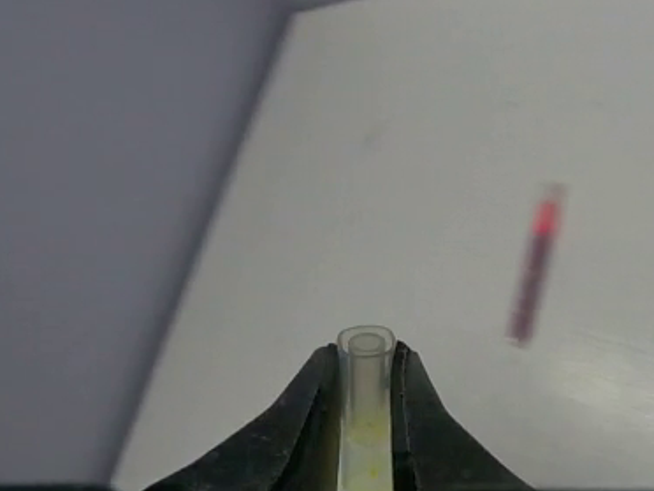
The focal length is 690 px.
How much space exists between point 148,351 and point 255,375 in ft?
0.826

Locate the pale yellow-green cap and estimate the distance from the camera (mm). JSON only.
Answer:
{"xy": [366, 396], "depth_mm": 147}

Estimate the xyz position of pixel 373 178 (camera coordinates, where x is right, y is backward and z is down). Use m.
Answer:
(0.043, -0.632, -0.060)

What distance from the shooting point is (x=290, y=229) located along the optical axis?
70.5 centimetres

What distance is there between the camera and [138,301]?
85.4 cm

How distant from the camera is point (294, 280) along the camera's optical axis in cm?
67.0

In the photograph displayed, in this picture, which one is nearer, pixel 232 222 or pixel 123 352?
pixel 232 222

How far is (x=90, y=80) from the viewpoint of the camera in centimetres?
80.1

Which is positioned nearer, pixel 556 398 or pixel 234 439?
pixel 234 439

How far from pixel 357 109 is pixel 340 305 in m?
0.204

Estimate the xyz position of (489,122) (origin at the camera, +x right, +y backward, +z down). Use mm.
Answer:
(130, -547, -98)

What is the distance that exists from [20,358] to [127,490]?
7.36 inches

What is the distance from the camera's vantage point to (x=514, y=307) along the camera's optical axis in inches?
18.39

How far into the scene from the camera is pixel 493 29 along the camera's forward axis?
581 millimetres

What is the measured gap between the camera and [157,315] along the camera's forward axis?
0.871m

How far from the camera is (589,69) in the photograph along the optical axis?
0.488 meters

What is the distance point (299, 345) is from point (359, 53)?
307mm

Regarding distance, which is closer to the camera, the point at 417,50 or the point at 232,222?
the point at 417,50
